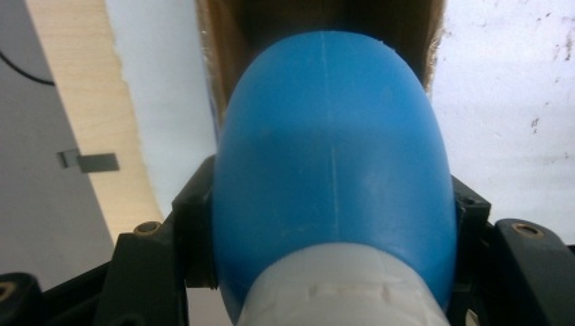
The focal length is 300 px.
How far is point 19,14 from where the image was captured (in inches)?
33.21

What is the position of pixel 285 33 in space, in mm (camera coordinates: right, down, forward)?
(-2, -119, 270)

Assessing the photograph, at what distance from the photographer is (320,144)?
0.069 meters

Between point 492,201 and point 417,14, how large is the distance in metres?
0.291

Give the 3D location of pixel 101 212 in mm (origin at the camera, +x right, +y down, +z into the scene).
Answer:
(-696, 183, 1090)

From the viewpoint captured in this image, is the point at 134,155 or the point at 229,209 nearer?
the point at 229,209

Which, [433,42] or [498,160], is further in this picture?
[498,160]

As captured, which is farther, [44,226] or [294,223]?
[44,226]

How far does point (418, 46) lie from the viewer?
13.4 centimetres

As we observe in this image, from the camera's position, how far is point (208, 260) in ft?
0.257

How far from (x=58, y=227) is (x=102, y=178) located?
1.033 m

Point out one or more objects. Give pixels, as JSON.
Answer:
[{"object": "white cap", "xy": [339, 295]}]

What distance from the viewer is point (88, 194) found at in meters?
1.064

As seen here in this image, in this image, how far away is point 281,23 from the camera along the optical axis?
0.877 ft

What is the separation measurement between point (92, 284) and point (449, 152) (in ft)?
1.091

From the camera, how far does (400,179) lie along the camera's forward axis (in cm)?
6.9

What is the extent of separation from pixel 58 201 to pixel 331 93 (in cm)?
132.1

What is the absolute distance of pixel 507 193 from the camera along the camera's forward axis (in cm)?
33.4
